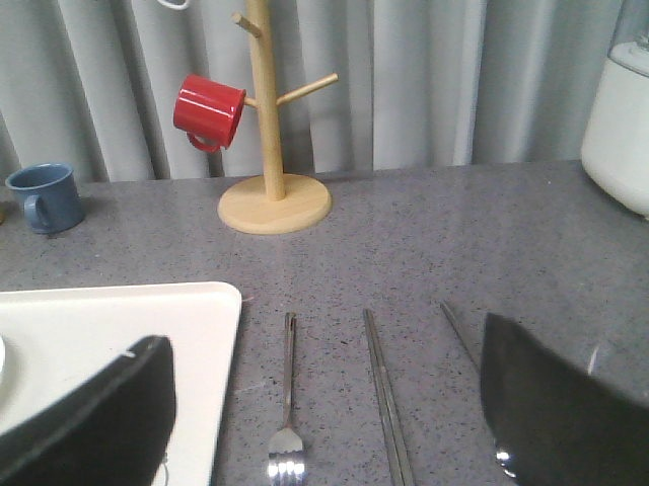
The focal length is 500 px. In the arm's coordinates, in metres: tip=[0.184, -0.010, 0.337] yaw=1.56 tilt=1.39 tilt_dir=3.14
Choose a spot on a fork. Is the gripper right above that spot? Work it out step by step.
Fork: at (287, 468)
Spot straight below the gripper: below the picture
Gap right in the picture ≈ -0.047 m
Gap up in the picture ≈ 0.129 m
Picture right, in the arm's axes = (cos(yaw), sin(yaw)) = (cos(1.56), sin(1.56)) = (0.011, 1.000)
Picture up, in the arm's axes = (-sin(yaw), cos(yaw)) = (-1.000, 0.011)
Move = gap right × picture right + gap up × picture up = -0.047 × (0.011, 1.000) + 0.129 × (-1.000, 0.011) = (-0.130, -0.046) m
Target = tip + move = (0.184, -0.010) + (-0.130, -0.046) = (0.054, -0.056) m
Length of the move = √((-0.130)² + (-0.046)²) = 0.138 m
Lined up (within 0.02 m)? 0.138 ≥ 0.02, so no
